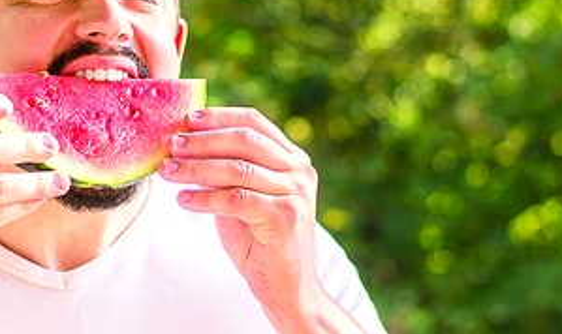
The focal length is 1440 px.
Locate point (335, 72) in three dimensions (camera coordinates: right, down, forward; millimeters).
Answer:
(232, -408, 6213)

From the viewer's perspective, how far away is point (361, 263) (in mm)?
5755

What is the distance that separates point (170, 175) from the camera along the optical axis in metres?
1.93

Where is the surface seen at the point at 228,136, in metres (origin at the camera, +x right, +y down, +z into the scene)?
(-0.07, -0.04, 1.91)

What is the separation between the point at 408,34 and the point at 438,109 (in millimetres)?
426

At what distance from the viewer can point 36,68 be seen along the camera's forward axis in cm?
222

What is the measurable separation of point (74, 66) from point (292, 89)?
3892 mm

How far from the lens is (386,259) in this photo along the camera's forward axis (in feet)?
19.2

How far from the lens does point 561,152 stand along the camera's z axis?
603 cm

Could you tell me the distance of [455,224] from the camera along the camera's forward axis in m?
5.98

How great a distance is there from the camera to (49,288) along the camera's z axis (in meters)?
2.25

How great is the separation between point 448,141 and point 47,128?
4.05 m

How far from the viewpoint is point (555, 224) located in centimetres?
609

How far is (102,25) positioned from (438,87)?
4.16 meters

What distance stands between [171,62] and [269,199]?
45 centimetres

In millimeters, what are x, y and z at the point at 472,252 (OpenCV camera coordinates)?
(782, 350, 6023)

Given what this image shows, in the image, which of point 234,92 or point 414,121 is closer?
point 234,92

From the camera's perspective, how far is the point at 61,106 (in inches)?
86.6

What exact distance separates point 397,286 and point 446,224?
37 centimetres
